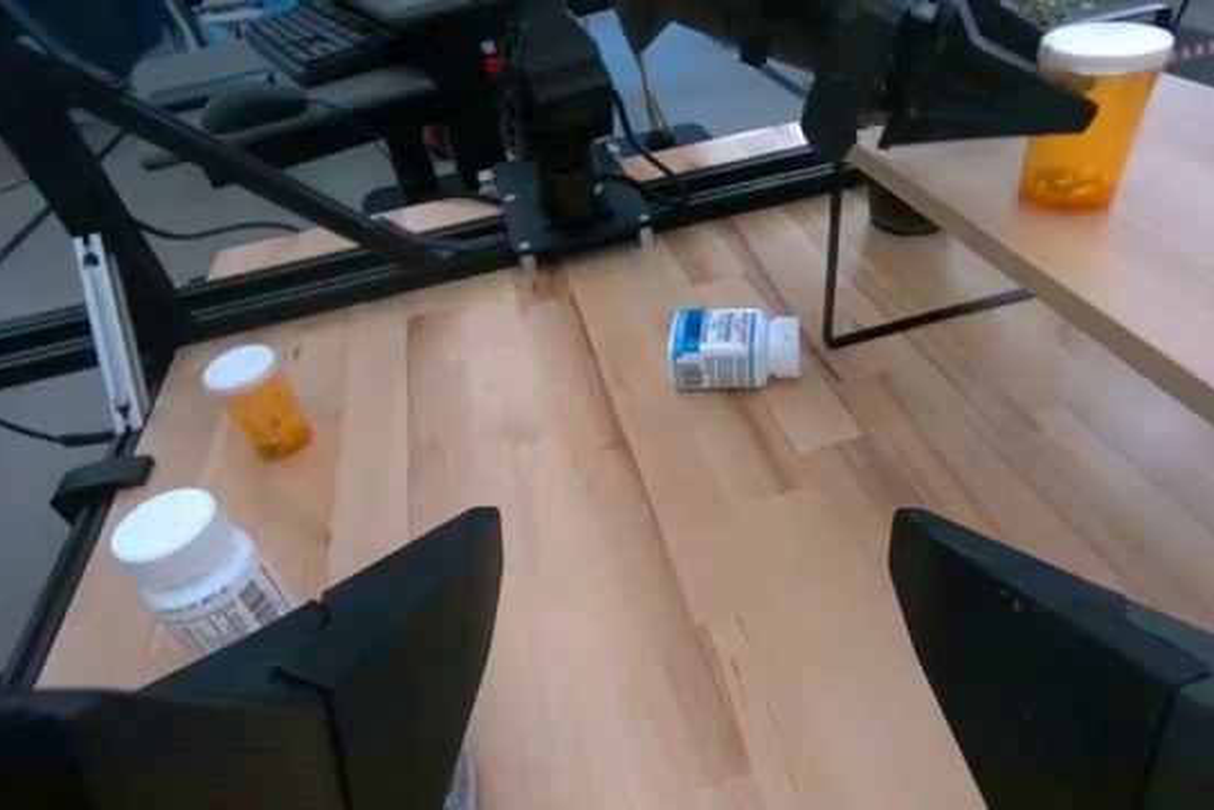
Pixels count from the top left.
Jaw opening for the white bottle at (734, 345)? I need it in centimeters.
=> 5.2 centimeters
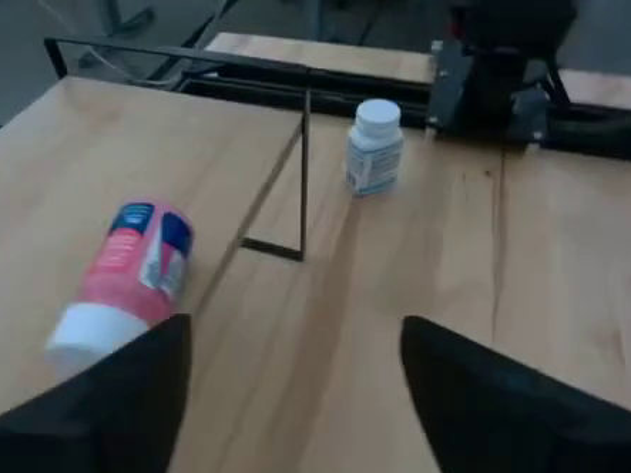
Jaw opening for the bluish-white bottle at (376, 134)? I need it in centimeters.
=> 5.2 centimeters
